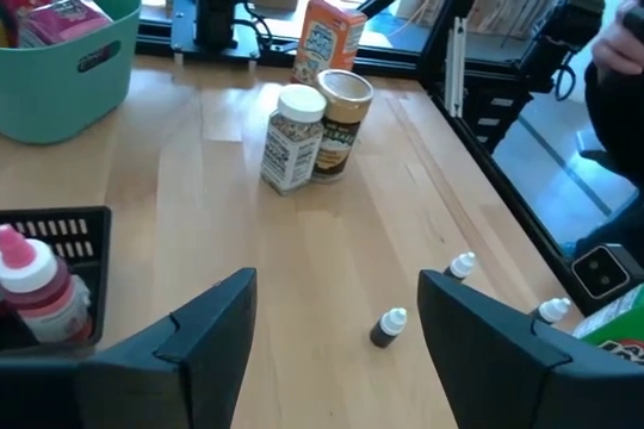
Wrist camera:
If the robot picked up the Raisin Bran box located at (x=632, y=328), which horizontal direction would it need to carry it to reach the seasoning jar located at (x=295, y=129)?
Answer:
left
Answer up or down. In the frame, which way is the seasoning jar from the Raisin Bran box located at (x=632, y=328)?
Answer:
up
Would a 10 inches forward shift leave the gripper's fingertips short of the Raisin Bran box located at (x=632, y=328)? Reply YES or NO.
Answer:
NO
